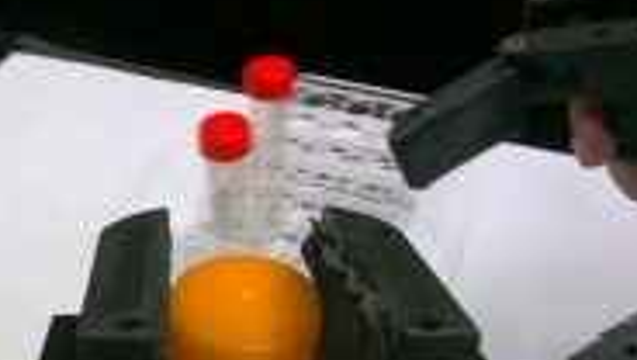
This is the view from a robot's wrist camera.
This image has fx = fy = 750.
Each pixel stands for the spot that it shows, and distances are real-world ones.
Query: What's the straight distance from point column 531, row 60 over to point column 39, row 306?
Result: 26.4 centimetres
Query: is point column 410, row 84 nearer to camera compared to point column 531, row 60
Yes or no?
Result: no
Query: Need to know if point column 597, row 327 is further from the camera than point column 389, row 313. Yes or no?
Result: yes
